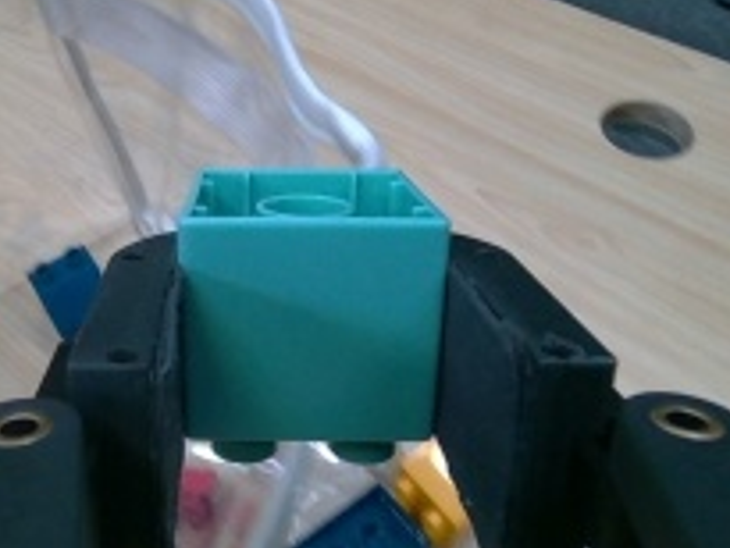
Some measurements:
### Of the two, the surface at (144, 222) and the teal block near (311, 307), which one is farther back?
surface at (144, 222)

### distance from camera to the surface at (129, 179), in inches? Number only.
15.3

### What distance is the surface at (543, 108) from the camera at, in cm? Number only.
47.6

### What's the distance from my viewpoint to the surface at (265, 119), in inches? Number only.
9.9

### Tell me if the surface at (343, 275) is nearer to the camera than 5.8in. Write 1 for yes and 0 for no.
1

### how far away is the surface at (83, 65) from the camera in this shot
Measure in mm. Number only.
312

